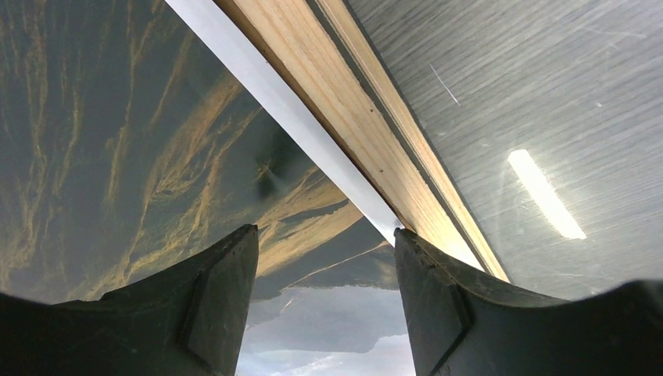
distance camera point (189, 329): Point (189, 329) appears at a camera distance of 7.7 centimeters.
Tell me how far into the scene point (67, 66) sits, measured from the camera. In camera coordinates, point (67, 66) has a depth of 11.5 centimeters.
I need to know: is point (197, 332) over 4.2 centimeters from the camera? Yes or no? yes
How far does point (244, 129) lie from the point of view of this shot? From where the picture was taken, point (244, 129) is about 12.8 centimeters away.
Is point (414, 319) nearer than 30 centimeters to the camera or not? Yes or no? yes
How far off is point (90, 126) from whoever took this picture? Point (90, 126) appears at a camera distance of 13.3 centimeters.
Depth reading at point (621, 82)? The distance between the camera and point (621, 82) comes out to 10.5 centimeters.
